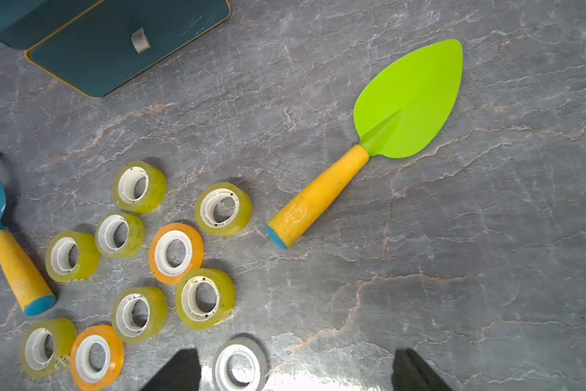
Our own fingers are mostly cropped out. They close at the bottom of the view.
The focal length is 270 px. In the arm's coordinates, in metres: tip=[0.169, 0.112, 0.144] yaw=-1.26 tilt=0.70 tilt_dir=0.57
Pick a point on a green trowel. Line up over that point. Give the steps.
Green trowel: pixel (411, 102)
Where the gripper would land: (329, 315)
Offset right in the image ≈ 0.074 m
Offset up in the image ≈ 0.164 m
Image right, in the arm's axes = (cos(yaw), sin(yaw)) = (cos(-1.26), sin(-1.26)) = (0.306, -0.952)
Image up, in the arm's axes = (-sin(yaw), cos(yaw)) = (0.952, 0.306)
Move = offset right * image right + offset up * image up = 0.074 * (0.306, -0.952) + 0.164 * (0.952, 0.306) = (0.179, -0.020) m
Goal = tip + move = (0.169, 0.112) + (0.179, -0.020) = (0.348, 0.092) m
Distance to move = sqrt(0.179^2 + (-0.020)^2) = 0.180 m
Lined up before moving (within 0.02 m)? 0.180 >= 0.02, so no
